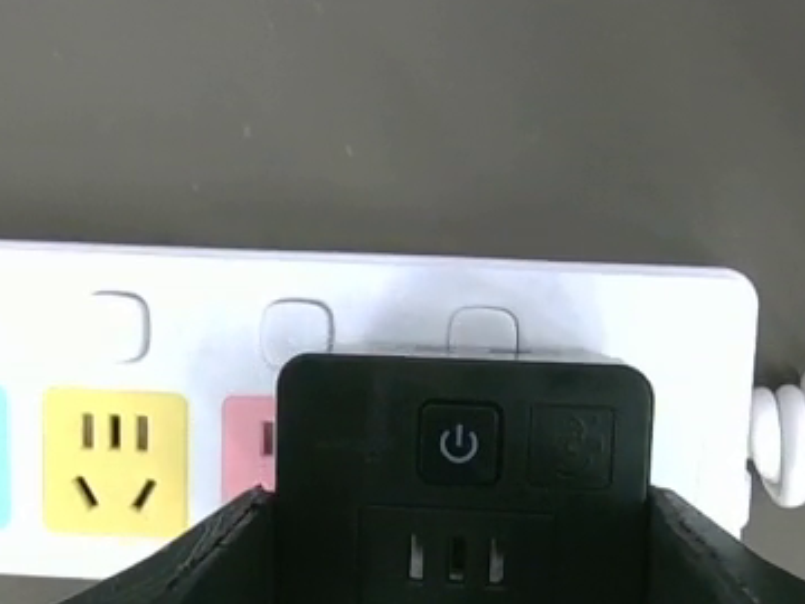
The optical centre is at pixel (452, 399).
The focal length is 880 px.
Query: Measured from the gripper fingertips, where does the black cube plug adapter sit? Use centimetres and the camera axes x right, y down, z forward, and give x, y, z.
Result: (0.1, -0.1, -1.1)
